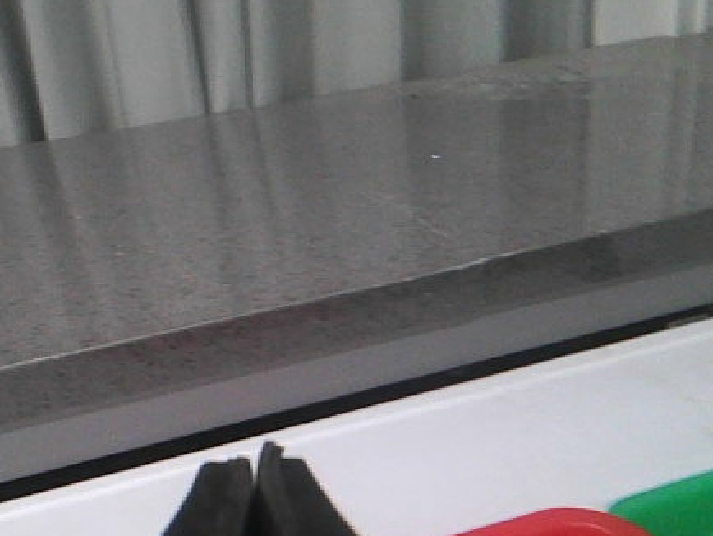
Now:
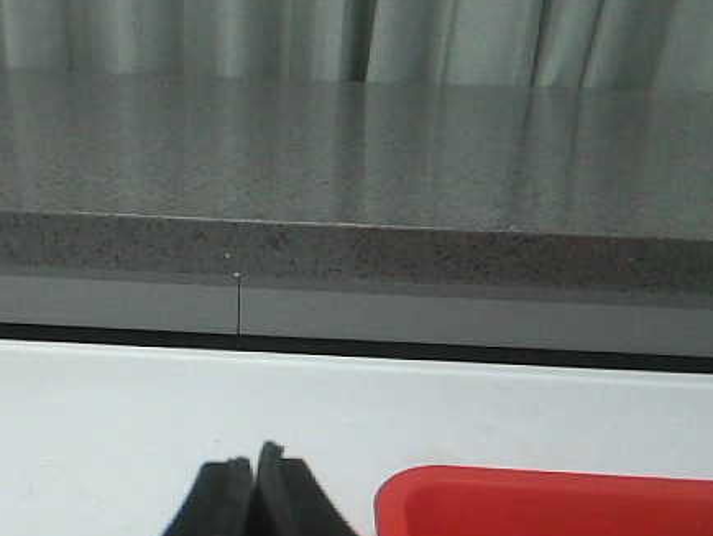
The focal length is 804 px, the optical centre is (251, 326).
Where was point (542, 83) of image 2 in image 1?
[217, 108]
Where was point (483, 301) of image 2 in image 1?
[199, 390]
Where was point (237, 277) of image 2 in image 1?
out of view
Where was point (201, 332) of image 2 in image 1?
out of view
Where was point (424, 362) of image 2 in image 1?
[160, 463]
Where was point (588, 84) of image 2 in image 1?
[260, 100]
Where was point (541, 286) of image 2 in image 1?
[246, 365]
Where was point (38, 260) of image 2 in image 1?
out of view
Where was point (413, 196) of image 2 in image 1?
[106, 299]
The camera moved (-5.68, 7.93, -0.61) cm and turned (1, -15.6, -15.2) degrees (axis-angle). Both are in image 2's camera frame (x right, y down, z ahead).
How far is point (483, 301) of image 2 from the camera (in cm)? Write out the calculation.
Match in image 1: (199, 390)
Lens distortion: small
Without the rotation = (199, 390) rotated by (-1, 15.6, 15.2) degrees = (400, 418)
Disparity in y = 418 - 301 = 117 px
Pixels from centre = 418 - 326 = 92 px
Depth = (focal length × move down - pixels from centre × move ahead) / disparity = (804 × 7.93 - 92 × (-0.61)) / 117 = (6375.72 - (-56.12)) / 117 = 6431.84 / 117 = 55.0 cm
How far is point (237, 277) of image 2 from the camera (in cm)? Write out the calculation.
Match in image 1: out of view, so can't triangulate
Depth ≈ 55.0 cm
